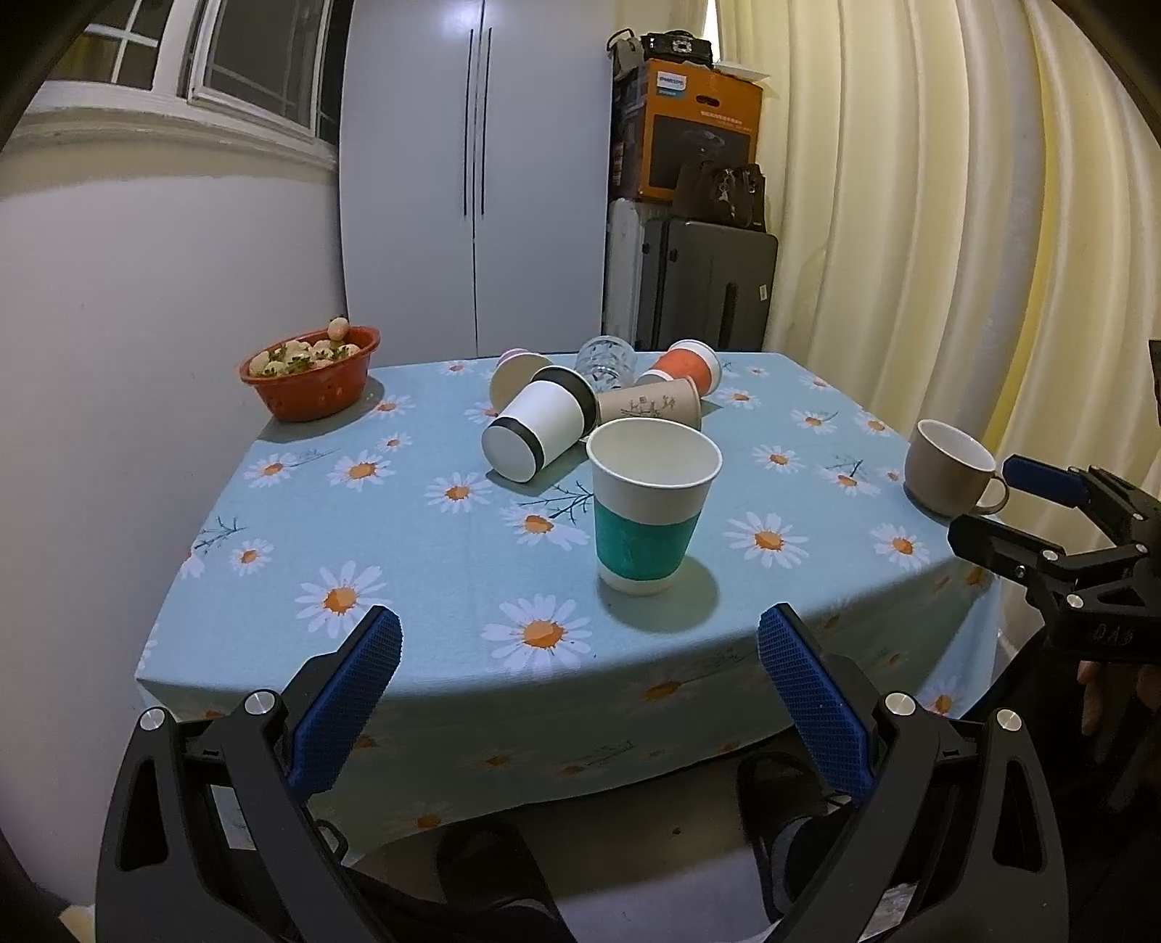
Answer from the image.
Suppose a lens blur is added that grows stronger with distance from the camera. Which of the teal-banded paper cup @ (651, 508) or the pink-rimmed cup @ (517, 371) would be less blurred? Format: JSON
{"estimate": "the teal-banded paper cup"}
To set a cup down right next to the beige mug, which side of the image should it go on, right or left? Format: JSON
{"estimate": "right"}
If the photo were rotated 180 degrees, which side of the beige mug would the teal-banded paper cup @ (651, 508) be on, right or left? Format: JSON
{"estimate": "right"}
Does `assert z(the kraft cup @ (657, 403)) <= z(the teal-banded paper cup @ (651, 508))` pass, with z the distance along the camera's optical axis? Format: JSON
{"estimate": "no"}
